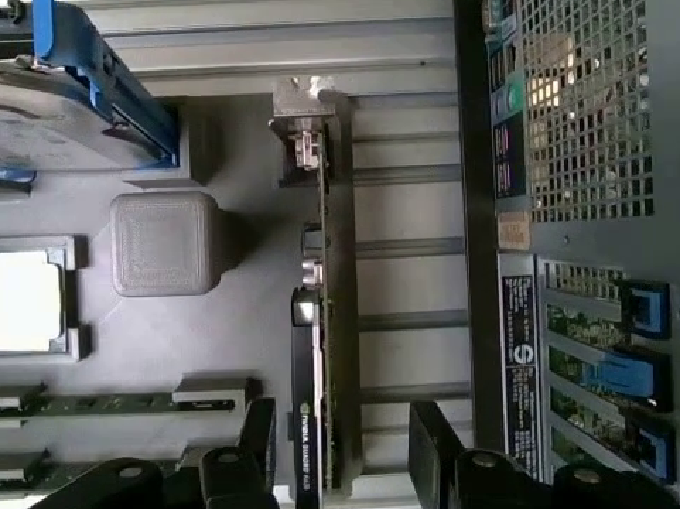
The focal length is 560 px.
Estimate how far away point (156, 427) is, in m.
0.29
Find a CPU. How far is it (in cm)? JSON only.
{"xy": [21, 303], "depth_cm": 27.4}
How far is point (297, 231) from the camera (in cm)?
29.5
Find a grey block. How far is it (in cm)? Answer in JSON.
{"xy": [164, 243], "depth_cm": 15.2}
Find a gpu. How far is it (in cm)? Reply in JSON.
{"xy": [327, 316], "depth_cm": 21.7}
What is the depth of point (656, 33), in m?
0.15
